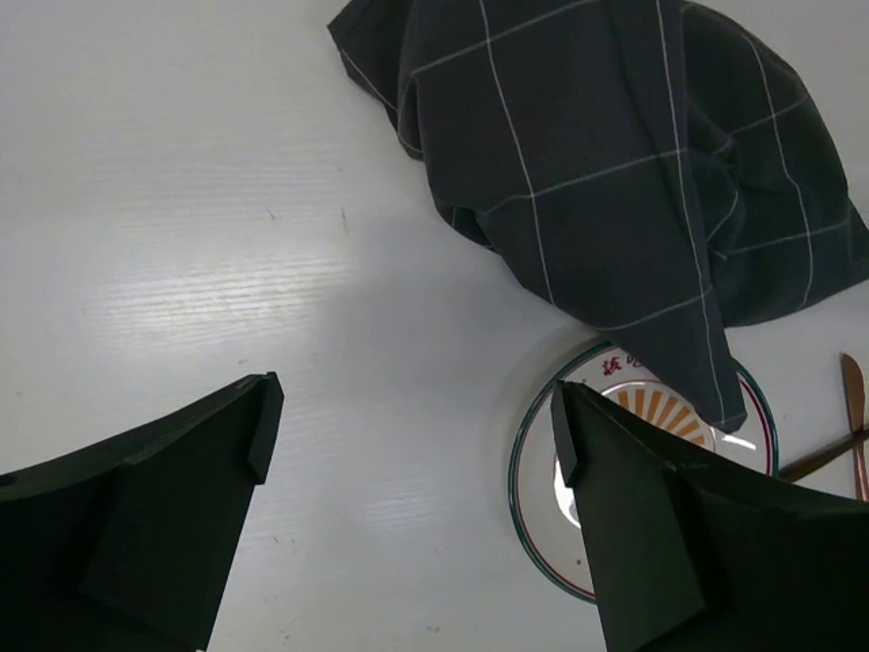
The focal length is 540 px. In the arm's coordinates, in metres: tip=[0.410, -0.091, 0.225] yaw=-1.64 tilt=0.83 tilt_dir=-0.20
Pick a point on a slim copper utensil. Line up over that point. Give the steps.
Slim copper utensil: pixel (856, 393)
Spot straight below the gripper: (384, 337)
Gap right in the picture ≈ 0.361 m
Gap up in the picture ≈ -0.044 m
Picture right, in the arm's axes = (cos(yaw), sin(yaw)) = (cos(-1.64), sin(-1.64)) = (-0.069, -0.998)
Picture up, in the arm's axes = (-sin(yaw), cos(yaw)) = (0.998, -0.069)
Move = gap right × picture right + gap up × picture up = 0.361 × (-0.069, -0.998) + (-0.044) × (0.998, -0.069) = (-0.069, -0.357) m
Goal = tip + move = (0.410, -0.091) + (-0.069, -0.357) = (0.341, -0.448) m
Length of the move = √((-0.069)² + (-0.357)²) = 0.364 m
Lined up before moving (within 0.02 m)? 0.364 ≥ 0.02, so no
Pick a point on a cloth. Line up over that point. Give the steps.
Cloth: pixel (626, 146)
Spot straight below the gripper: (384, 337)
Gap right in the picture ≈ 0.131 m
Gap up in the picture ≈ 0.111 m
Picture right, in the arm's axes = (cos(yaw), sin(yaw)) = (cos(-1.64), sin(-1.64)) = (-0.069, -0.998)
Picture up, in the arm's axes = (-sin(yaw), cos(yaw)) = (0.998, -0.069)
Move = gap right × picture right + gap up × picture up = 0.131 × (-0.069, -0.998) + 0.111 × (0.998, -0.069) = (0.102, -0.138) m
Goal = tip + move = (0.410, -0.091) + (0.102, -0.138) = (0.512, -0.229) m
Length of the move = √(0.102² + (-0.138)²) = 0.172 m
Lined up before moving (within 0.02 m)? 0.172 ≥ 0.02, so no
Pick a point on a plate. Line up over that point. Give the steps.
Plate: pixel (541, 501)
Spot straight below the gripper: (384, 337)
Gap right in the picture ≈ 0.113 m
Gap up in the picture ≈ -0.120 m
Picture right, in the arm's axes = (cos(yaw), sin(yaw)) = (cos(-1.64), sin(-1.64)) = (-0.069, -0.998)
Picture up, in the arm's axes = (-sin(yaw), cos(yaw)) = (0.998, -0.069)
Move = gap right × picture right + gap up × picture up = 0.113 × (-0.069, -0.998) + (-0.120) × (0.998, -0.069) = (-0.128, -0.104) m
Goal = tip + move = (0.410, -0.091) + (-0.128, -0.104) = (0.282, -0.195) m
Length of the move = √((-0.128)² + (-0.104)²) = 0.165 m
Lined up before moving (within 0.02 m)? 0.165 ≥ 0.02, so no
